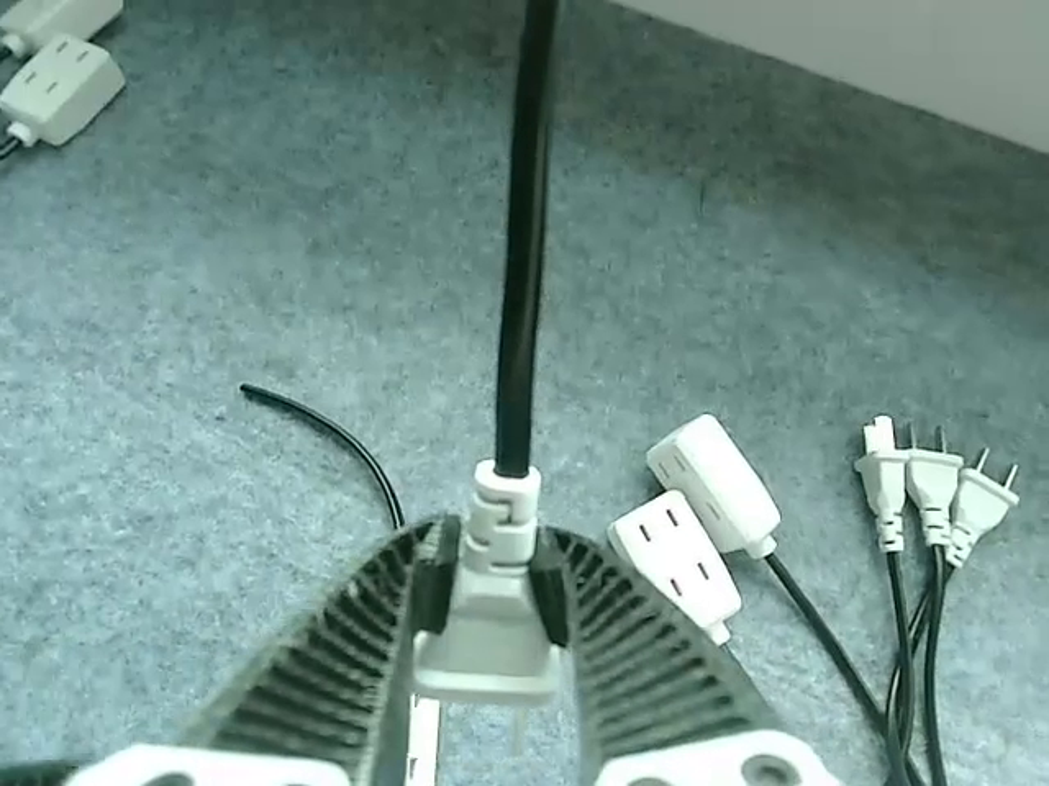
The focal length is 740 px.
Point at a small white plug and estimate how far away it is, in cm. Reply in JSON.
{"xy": [879, 467], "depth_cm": 29.1}
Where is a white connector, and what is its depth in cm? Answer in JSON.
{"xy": [661, 536], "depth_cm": 27.0}
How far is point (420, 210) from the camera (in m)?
0.345
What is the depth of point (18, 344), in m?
0.304
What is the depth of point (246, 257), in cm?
32.8
